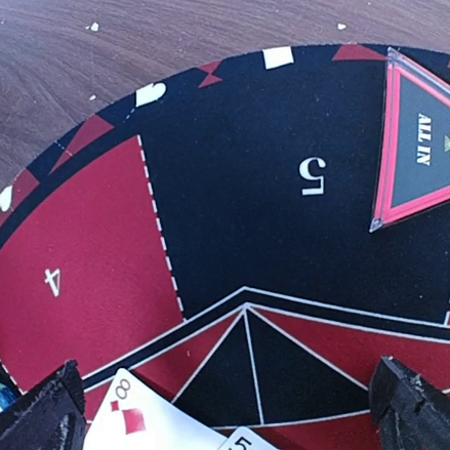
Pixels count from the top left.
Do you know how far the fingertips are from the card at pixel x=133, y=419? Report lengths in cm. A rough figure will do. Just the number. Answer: 5
